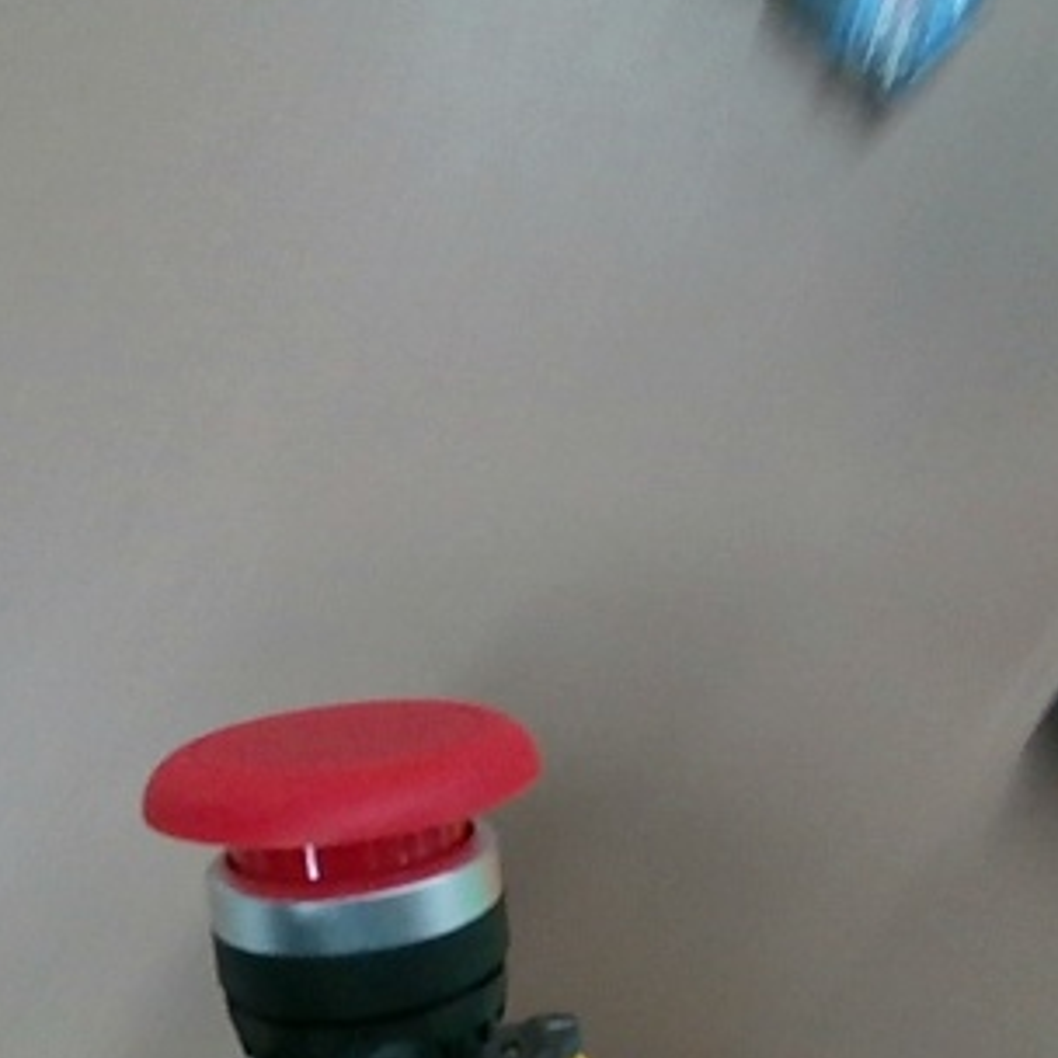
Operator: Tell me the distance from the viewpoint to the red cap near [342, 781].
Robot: ~13.1 cm
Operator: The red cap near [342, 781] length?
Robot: ~4.0 cm
